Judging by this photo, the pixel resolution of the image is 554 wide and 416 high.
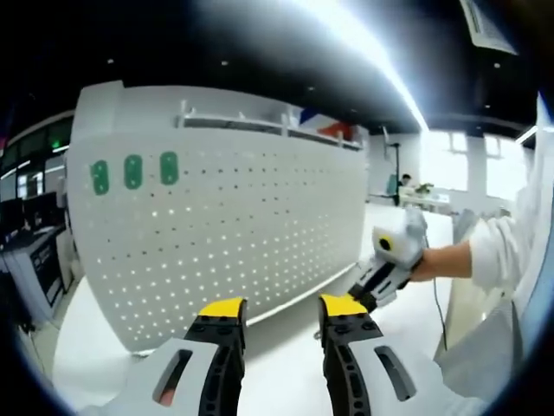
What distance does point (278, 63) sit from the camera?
1923 millimetres

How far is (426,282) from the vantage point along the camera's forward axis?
1.304ft

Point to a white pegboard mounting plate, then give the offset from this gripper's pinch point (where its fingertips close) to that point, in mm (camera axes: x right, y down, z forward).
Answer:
(234,234), offset (-71, -13, 167)

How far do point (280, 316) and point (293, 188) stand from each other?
0.917ft

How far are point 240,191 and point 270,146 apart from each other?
3.79 inches

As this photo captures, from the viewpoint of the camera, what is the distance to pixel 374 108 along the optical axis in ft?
10.601

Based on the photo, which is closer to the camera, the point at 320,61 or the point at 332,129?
the point at 320,61

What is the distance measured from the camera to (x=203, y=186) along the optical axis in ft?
0.815

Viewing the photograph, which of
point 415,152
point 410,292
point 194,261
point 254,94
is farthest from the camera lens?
point 415,152

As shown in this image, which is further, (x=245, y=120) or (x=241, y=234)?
(x=245, y=120)

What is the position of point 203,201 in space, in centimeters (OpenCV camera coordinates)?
(-11.0, -1.5, 25.2)

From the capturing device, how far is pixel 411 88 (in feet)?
6.966

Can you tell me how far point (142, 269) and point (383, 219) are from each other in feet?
4.453

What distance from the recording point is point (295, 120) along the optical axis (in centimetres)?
277.6

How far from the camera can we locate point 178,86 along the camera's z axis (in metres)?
2.010

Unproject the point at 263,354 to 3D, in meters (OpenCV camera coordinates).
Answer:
(-0.029, 0.255, 0.257)

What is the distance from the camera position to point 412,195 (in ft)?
9.688

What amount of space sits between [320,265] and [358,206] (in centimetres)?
22.6

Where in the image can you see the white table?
(95, 355)
